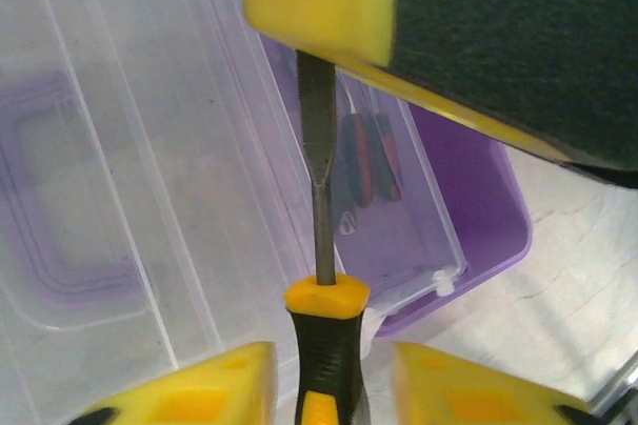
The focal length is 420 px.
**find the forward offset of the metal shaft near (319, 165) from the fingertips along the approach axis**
approximately 0.9 centimetres

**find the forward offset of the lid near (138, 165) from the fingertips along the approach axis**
approximately 16.4 centimetres

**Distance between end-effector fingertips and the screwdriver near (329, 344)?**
approximately 1.5 centimetres

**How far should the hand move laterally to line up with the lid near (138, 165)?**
11.5 centimetres left

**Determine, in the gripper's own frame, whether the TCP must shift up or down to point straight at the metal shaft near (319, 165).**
up

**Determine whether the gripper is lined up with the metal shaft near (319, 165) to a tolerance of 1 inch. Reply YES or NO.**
NO

